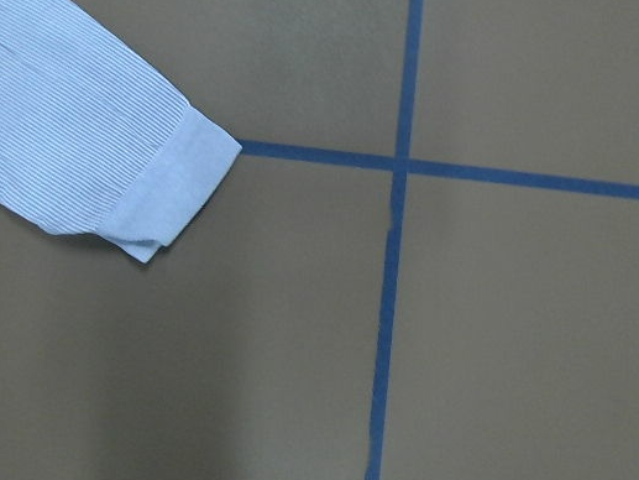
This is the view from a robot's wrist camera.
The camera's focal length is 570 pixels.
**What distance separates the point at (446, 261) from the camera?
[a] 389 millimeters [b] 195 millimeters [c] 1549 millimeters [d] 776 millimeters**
a

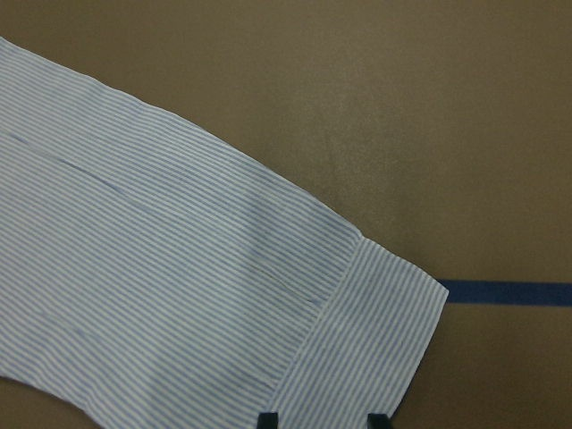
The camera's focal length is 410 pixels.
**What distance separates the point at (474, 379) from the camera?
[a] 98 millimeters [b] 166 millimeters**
b

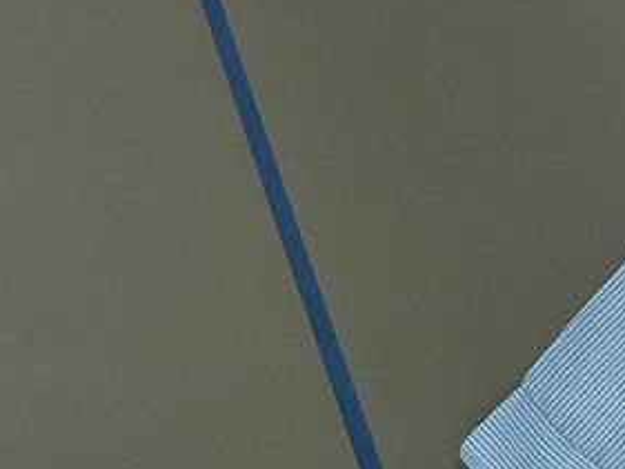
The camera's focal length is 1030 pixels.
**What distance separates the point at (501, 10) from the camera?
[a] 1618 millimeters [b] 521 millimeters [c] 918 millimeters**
b

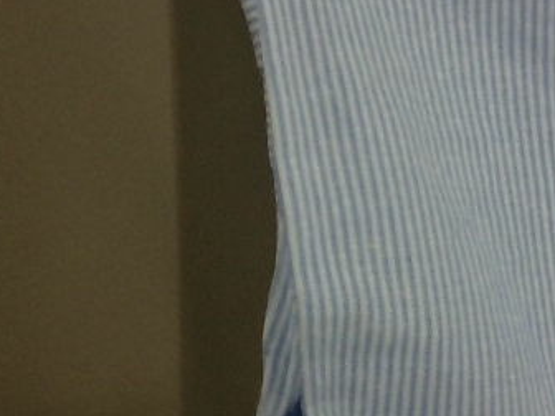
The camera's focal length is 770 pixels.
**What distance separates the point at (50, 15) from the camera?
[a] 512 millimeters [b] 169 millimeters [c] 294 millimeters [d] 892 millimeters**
b

